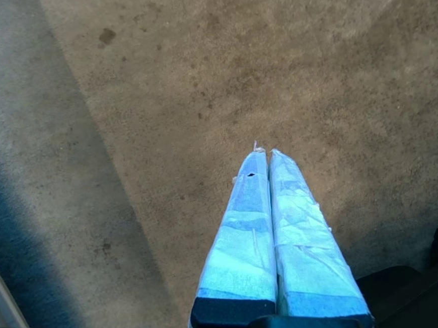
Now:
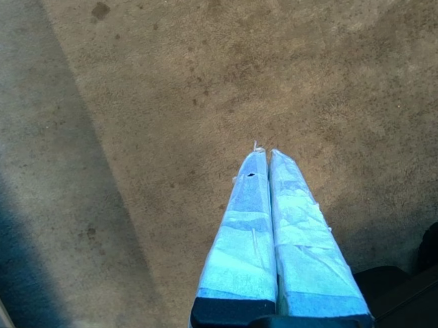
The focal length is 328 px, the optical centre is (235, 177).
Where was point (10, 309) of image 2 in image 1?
[32, 326]
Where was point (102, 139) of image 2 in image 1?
[114, 156]
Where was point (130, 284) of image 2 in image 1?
[146, 297]
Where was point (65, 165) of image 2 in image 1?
[79, 184]
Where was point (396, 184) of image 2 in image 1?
[402, 184]
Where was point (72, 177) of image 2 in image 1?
[86, 195]
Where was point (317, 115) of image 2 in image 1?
[319, 121]
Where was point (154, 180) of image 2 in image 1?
[164, 193]
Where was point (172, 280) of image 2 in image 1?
[187, 291]
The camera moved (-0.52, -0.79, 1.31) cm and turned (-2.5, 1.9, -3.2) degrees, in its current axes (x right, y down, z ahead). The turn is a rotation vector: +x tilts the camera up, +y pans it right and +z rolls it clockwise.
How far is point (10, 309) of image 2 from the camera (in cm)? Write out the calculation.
Match in image 1: (32, 326)
Lens distortion: small
With the camera's turn undone = (32, 326) rotated by (2.5, -1.9, 3.2) degrees = (13, 300)
Parallax in y = 300 - 309 = -9 px, too small to triangulate
Depth: about 56.5 cm
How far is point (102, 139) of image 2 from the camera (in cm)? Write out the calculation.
Match in image 1: (114, 156)
Lens distortion: small
With the camera's turn undone = (114, 156) rotated by (2.5, -1.9, 3.2) degrees = (103, 134)
Parallax in y = 134 - 139 = -5 px, too small to triangulate
Depth: about 48.0 cm
